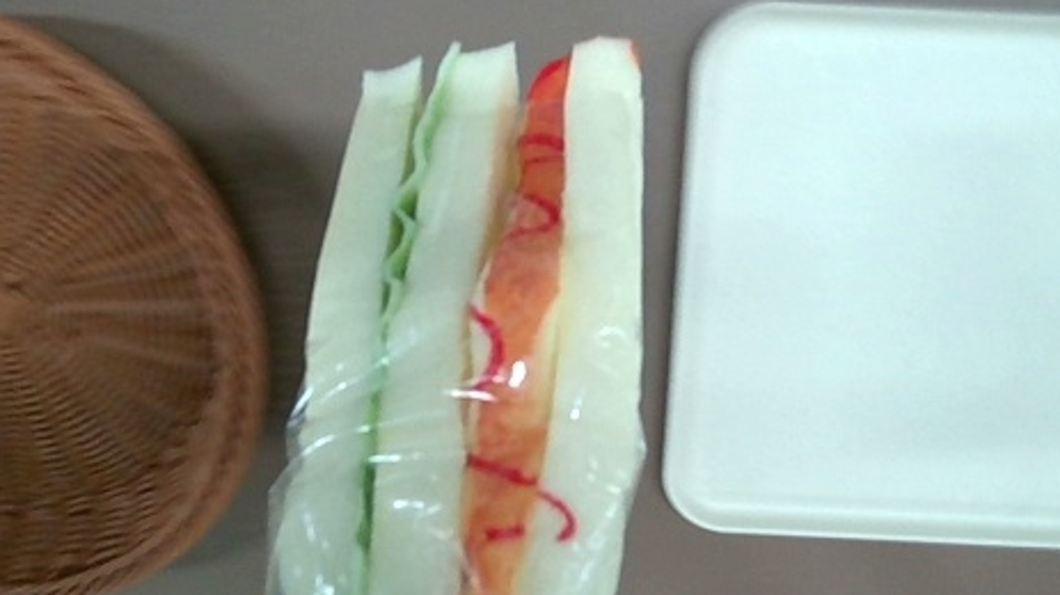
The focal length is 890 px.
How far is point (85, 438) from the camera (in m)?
0.455
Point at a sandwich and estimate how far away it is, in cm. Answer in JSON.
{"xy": [470, 399], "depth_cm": 10.7}
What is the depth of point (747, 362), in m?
0.441
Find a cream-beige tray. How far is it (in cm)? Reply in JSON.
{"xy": [1013, 278], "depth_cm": 42.5}
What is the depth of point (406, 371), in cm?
10.9
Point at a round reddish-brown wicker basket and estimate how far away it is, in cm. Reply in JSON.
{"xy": [8, 310], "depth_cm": 43.2}
